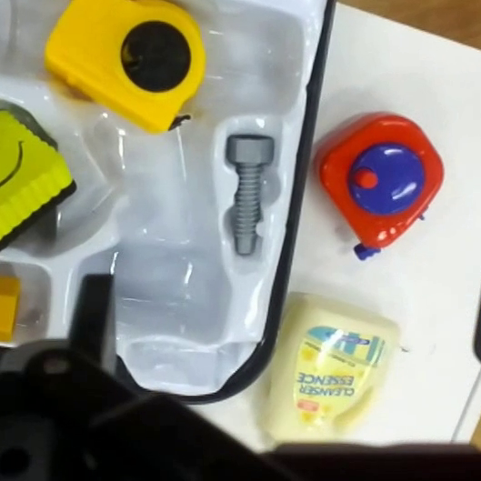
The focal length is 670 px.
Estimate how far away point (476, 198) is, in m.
0.360
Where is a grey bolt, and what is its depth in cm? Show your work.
Position in the image: (249, 147)
Edges: (250, 135), (250, 254)
Apparent span = 254 − 135 = 119 px
Actual span ≈ 5.3 cm
Depth = focal length × actual span / apparent span = 670 × 5.3 / 119 = 29.8 cm
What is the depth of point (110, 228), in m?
0.290
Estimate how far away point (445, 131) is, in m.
0.349
